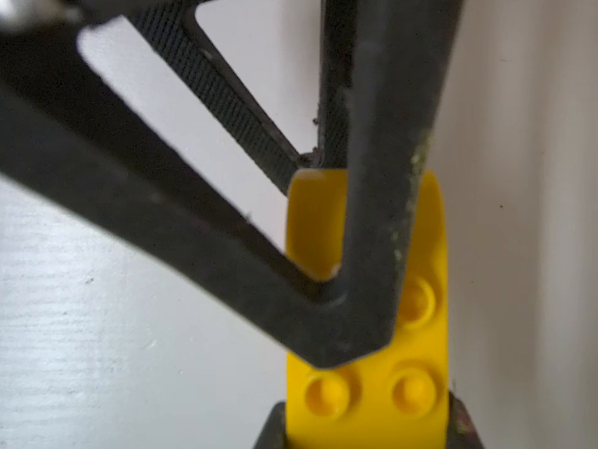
Need depth of the spot at (535, 105) from the camera.

Approximately 17.1 centimeters.

Need depth of the spot at (118, 421) from the camera.

Approximately 18.0 centimeters.

Need depth of the spot at (186, 364) from the camera.

Approximately 17.9 centimeters.

